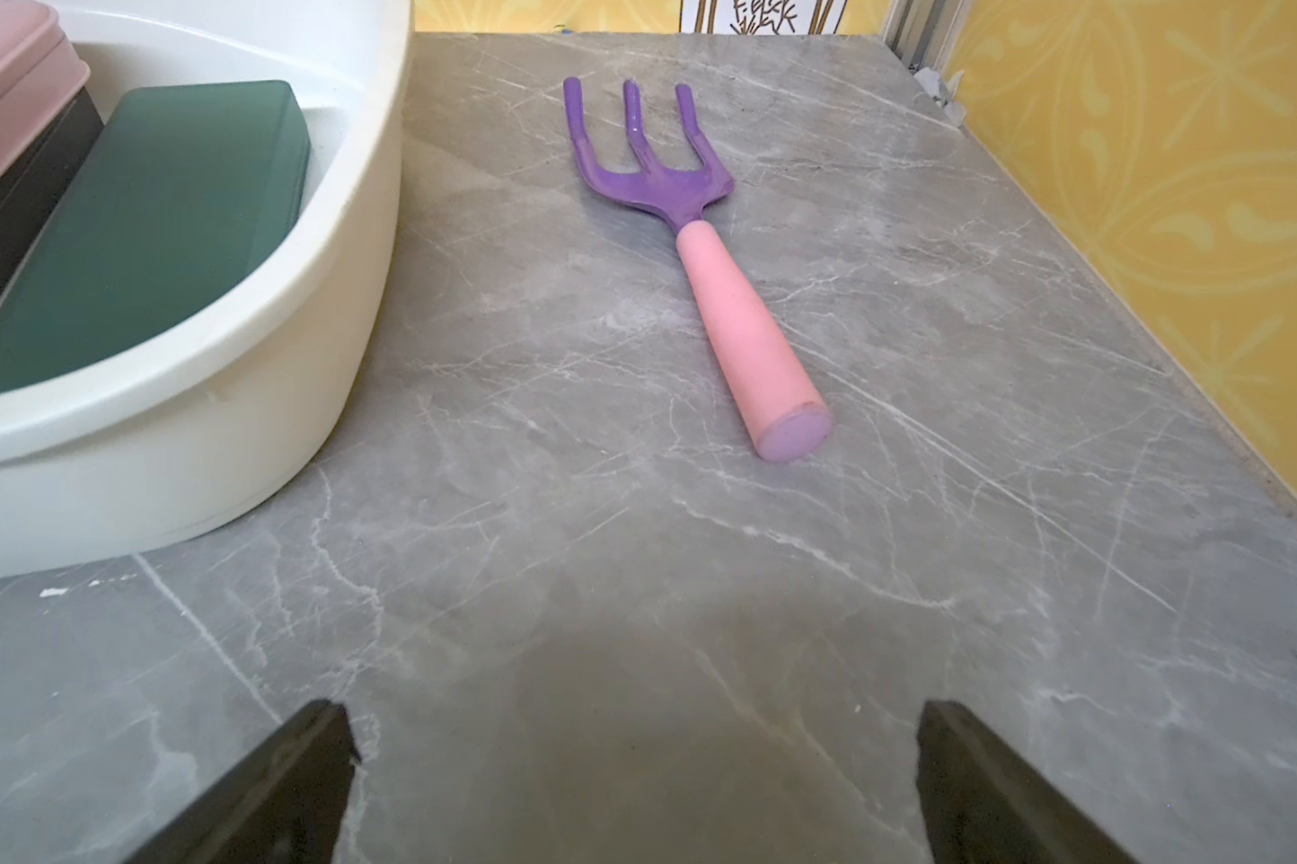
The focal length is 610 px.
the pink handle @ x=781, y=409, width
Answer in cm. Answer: 2.3
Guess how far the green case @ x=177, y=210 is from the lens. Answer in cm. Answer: 21.7
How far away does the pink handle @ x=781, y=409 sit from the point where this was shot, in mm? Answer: 191
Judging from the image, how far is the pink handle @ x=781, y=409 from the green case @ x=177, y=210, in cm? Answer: 22.1
